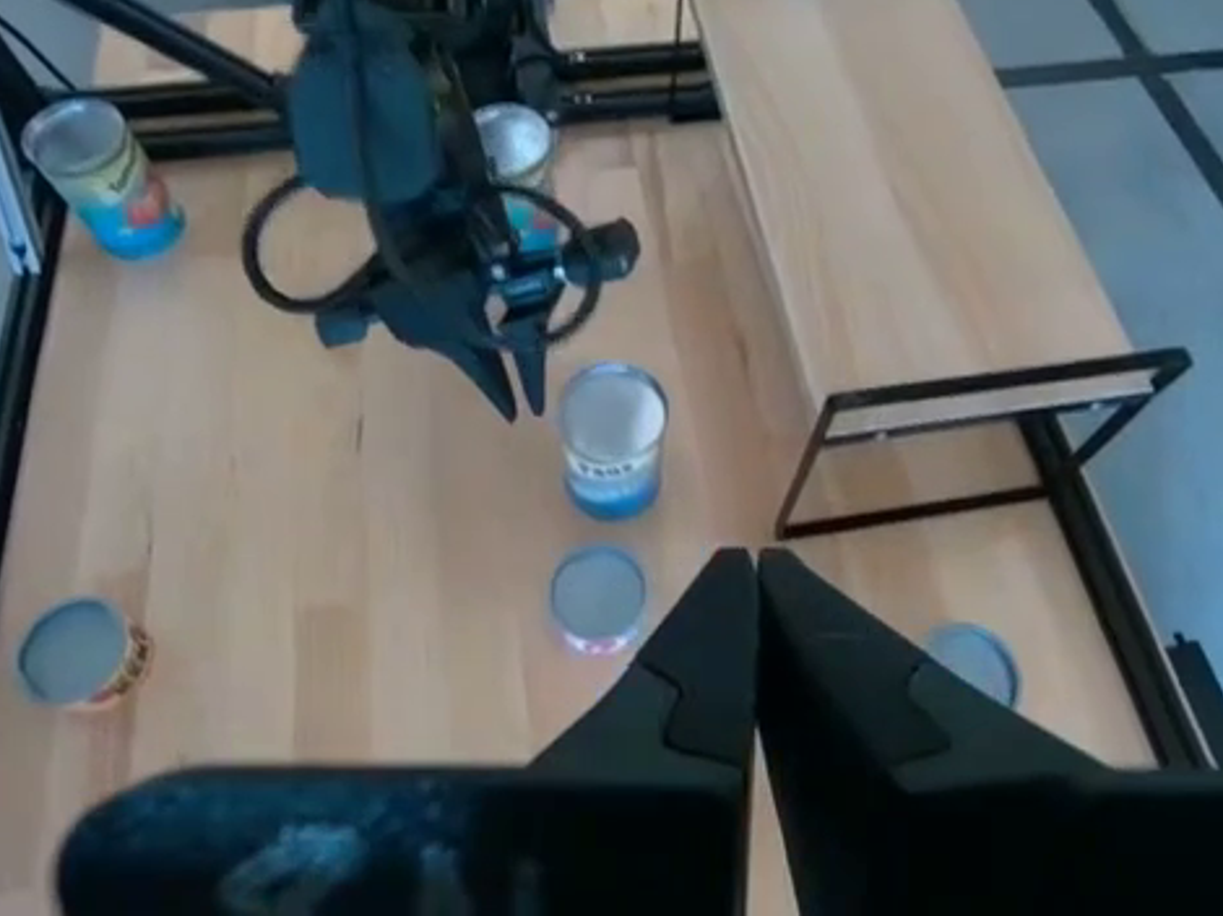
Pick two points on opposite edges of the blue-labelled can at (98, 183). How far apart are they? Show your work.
Real size: about 6.6 cm
Opposite edges: (71, 207), (141, 149)
Size in the image = sqrt((141 - 71)^2 + (207 - 149)^2) = 91 px
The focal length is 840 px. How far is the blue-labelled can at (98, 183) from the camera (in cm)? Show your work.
Depth = focal length * real size / size in the image = 840 * 6.6 / 91 = 60.9 cm
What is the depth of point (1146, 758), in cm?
52.4
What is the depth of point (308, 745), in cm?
50.7
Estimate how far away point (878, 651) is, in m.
0.073
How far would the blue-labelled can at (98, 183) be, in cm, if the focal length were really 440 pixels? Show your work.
Depth = focal length * real size / size in the image = 440 * 6.6 / 91 = 31.9 cm
